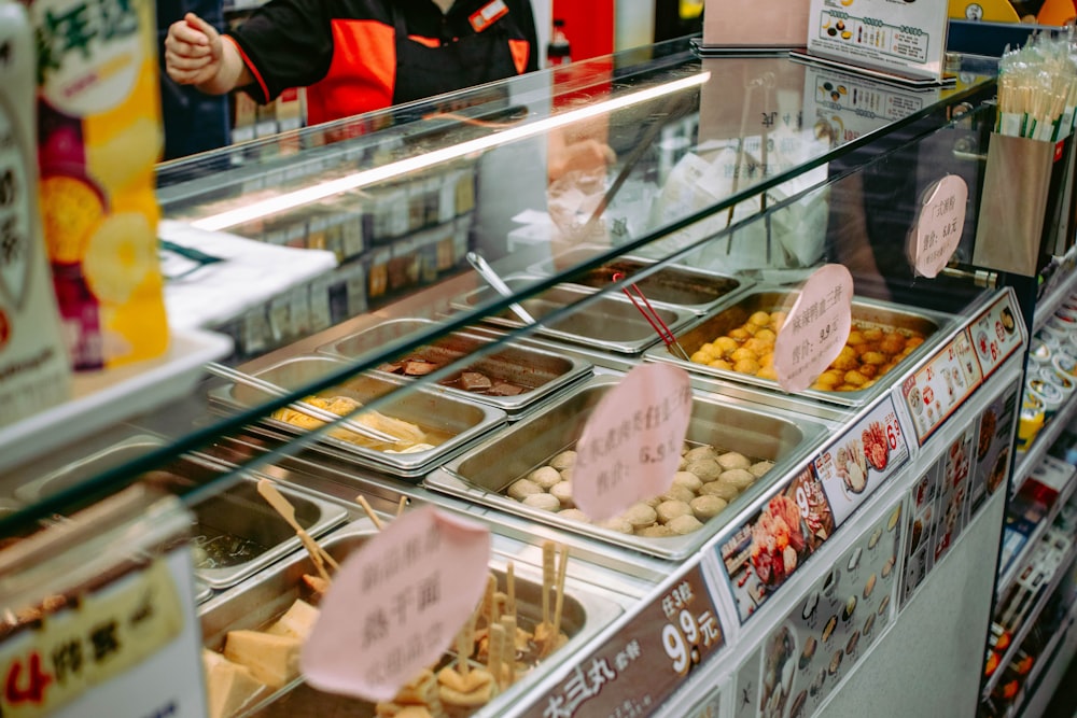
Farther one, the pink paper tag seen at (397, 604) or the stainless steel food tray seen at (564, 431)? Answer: the stainless steel food tray
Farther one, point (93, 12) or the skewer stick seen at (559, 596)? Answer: the skewer stick seen at (559, 596)
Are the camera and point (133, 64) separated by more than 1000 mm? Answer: no
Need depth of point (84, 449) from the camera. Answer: approximately 88.4 cm
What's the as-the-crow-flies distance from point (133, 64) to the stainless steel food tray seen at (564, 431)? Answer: approximately 88.5 cm
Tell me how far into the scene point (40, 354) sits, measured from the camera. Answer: approximately 85.7 cm
